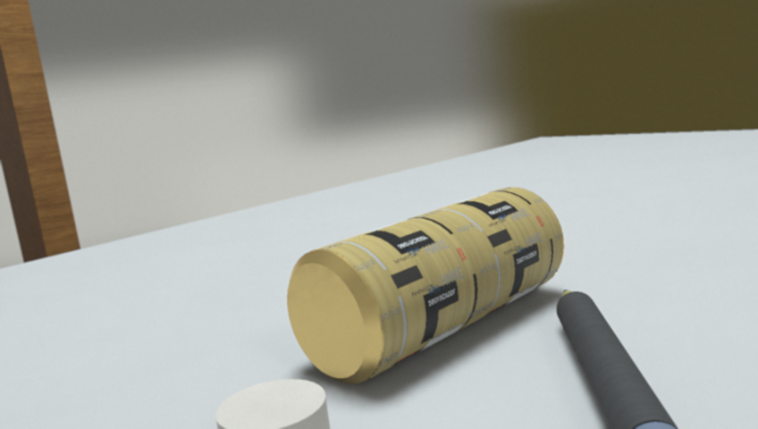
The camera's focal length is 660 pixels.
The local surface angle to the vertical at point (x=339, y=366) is 0°.
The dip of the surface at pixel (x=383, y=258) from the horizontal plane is 38°.
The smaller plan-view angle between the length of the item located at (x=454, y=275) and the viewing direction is 46°.
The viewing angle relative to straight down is 79°.
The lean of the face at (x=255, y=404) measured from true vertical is 90°.
